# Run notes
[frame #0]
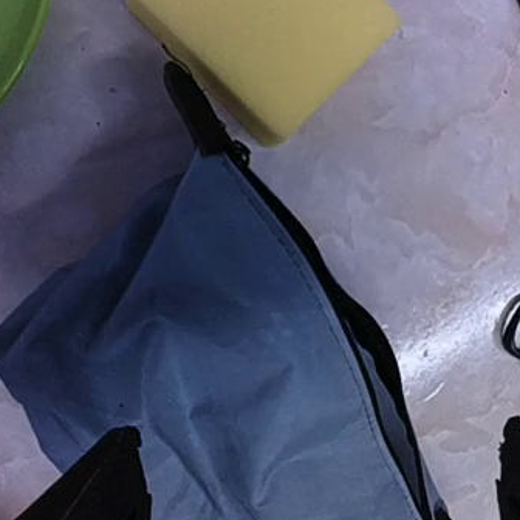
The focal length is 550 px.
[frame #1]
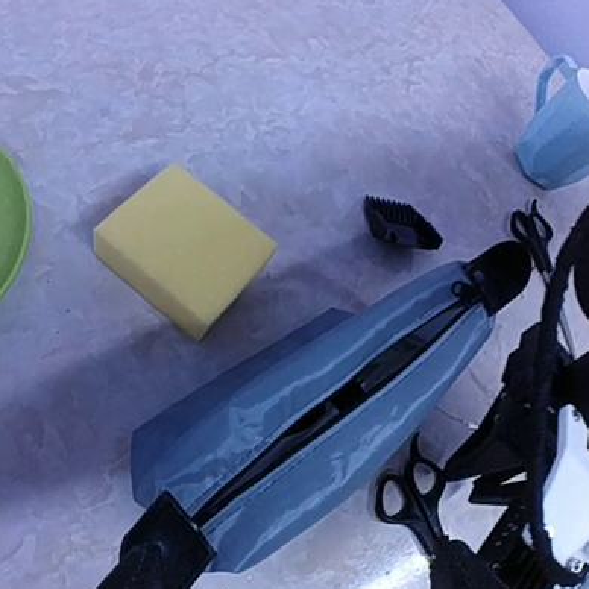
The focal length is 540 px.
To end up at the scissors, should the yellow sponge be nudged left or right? Right.
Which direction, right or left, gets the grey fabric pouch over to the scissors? Right.
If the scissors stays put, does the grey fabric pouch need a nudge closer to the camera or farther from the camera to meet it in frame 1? Farther.
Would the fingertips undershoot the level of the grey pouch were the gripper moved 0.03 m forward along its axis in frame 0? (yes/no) Yes.
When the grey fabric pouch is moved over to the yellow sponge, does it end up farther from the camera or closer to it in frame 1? Farther.
